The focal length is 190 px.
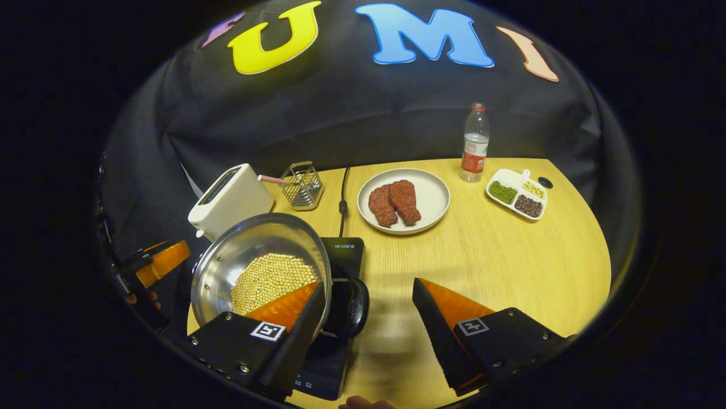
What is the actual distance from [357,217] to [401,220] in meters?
0.102

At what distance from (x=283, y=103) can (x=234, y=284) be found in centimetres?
50.7

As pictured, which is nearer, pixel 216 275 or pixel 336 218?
pixel 216 275

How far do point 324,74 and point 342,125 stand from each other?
7.39 inches

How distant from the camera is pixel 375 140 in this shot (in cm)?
52.3

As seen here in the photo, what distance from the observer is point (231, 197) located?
0.342 meters

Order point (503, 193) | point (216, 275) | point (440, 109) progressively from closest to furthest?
1. point (216, 275)
2. point (503, 193)
3. point (440, 109)

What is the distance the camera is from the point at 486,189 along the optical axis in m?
0.363

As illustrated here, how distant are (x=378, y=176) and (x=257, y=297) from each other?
0.407m

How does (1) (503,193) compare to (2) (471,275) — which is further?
(1) (503,193)

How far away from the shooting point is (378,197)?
16.49 inches

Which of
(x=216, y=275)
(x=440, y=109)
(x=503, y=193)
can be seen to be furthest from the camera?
(x=440, y=109)

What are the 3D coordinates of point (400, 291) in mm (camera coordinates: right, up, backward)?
(61, -157, -273)

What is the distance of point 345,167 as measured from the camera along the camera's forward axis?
23.52 inches

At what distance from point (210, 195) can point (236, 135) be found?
0.866 ft

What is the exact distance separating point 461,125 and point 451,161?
0.443ft

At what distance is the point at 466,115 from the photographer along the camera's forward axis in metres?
0.403

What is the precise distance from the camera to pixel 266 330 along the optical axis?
0.202ft

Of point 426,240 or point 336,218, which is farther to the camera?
point 336,218

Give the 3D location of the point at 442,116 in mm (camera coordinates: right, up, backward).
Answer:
(227, 303, -428)

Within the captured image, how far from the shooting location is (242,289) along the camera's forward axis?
0.736ft

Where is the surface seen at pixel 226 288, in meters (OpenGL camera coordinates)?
(-0.239, -0.157, -0.218)

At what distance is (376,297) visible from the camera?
27.3cm
